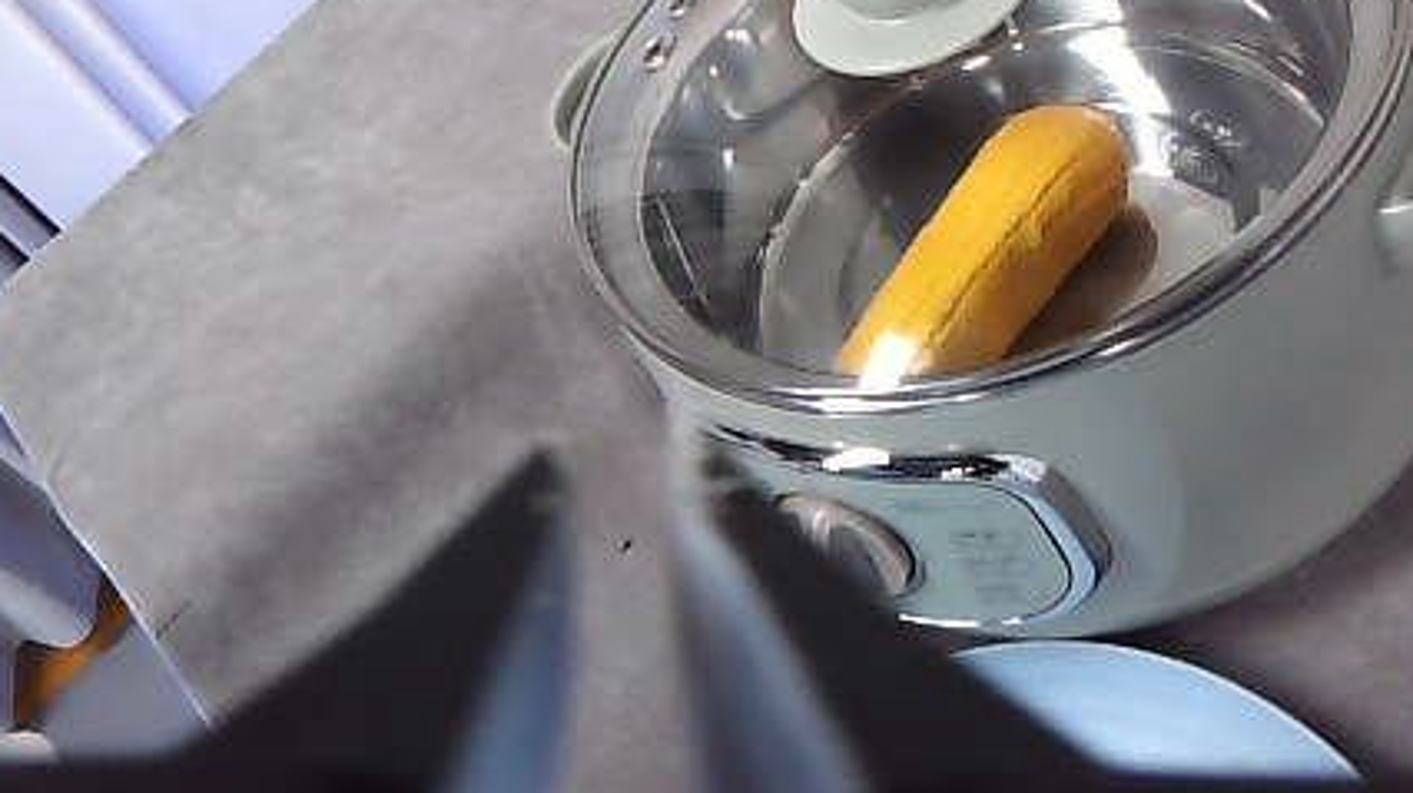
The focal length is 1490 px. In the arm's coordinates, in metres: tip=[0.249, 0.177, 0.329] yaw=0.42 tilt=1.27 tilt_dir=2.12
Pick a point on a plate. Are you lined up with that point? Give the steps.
Plate: pixel (1129, 705)
Going straight down, the gripper lands: below the picture
Error right in the picture ≈ 0.025 m
Error up in the picture ≈ 0.136 m
Picture right, in the arm's axes = (cos(yaw), sin(yaw)) = (cos(0.42), sin(0.42)) = (0.913, 0.408)
Picture up, in the arm's axes = (-sin(yaw), cos(yaw)) = (-0.408, 0.913)
Move = error right * picture right + error up * picture up = 0.025 * (0.913, 0.408) + 0.136 * (-0.408, 0.913) = (-0.033, 0.134) m
Target = tip + move = (0.249, 0.177) + (-0.033, 0.134) = (0.216, 0.311) m
Distance to move = sqrt((-0.033)^2 + 0.134^2) = 0.138 m
Lined up (within 0.02 m)? 0.138 >= 0.02, so no
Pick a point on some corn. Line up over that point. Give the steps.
Corn: pixel (1043, 187)
Going straight down, the gripper lands: below the picture
Error right in the picture ≈ 0.044 m
Error up in the picture ≈ 0.251 m
Picture right, in the arm's axes = (cos(yaw), sin(yaw)) = (cos(0.42), sin(0.42)) = (0.913, 0.408)
Picture up, in the arm's axes = (-sin(yaw), cos(yaw)) = (-0.408, 0.913)
Move = error right * picture right + error up * picture up = 0.044 * (0.913, 0.408) + 0.251 * (-0.408, 0.913) = (-0.062, 0.247) m
Target = tip + move = (0.249, 0.177) + (-0.062, 0.247) = (0.187, 0.424) m
Distance to move = sqrt((-0.062)^2 + 0.247^2) = 0.255 m
Lined up already (within 0.02 m)? 0.255 >= 0.02, so no
